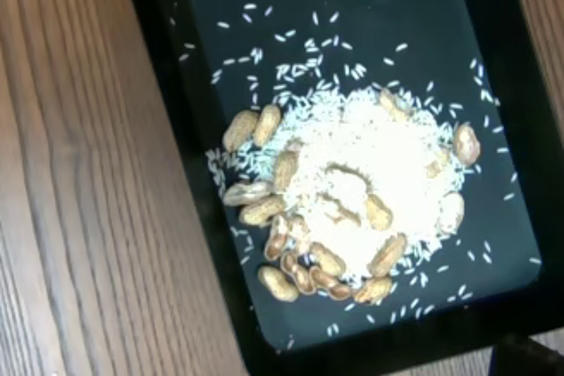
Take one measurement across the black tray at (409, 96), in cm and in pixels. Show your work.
Actual size ≈ 19.4 cm
Endpoints: (185, 163), (536, 59)
Size in the image = √((536 − 185)² + (163 − 59)²) = 366 px
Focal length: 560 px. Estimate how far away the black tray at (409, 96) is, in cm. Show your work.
Depth = focal length × actual size ÷ size in the image = 560 × 19.4 ÷ 366 = 29.7 cm
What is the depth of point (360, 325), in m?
0.327
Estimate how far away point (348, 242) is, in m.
0.315
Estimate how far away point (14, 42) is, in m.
0.336
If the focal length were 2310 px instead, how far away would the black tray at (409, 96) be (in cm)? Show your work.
Depth = focal length × actual size ÷ size in the image = 2310 × 19.4 ÷ 366 = 122.4 cm
